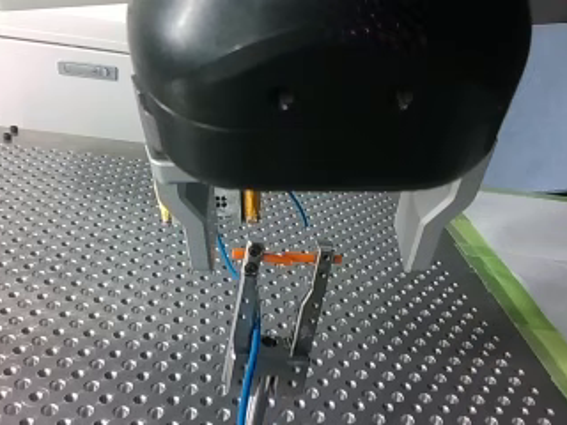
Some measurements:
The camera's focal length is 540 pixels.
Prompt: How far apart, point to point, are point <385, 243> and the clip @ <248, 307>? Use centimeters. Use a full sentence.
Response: The straight-line distance between point <385, 243> and the clip @ <248, 307> is 40.7 cm.

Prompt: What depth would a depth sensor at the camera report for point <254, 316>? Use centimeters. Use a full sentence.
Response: In this image, the depth of point <254, 316> is roughly 19.5 cm.

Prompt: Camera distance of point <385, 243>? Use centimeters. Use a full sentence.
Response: In this image, the depth of point <385, 243> is roughly 57.7 cm.

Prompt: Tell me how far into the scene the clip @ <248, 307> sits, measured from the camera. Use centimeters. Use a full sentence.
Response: The z-distance from the camera to the clip @ <248, 307> is 18.8 cm.

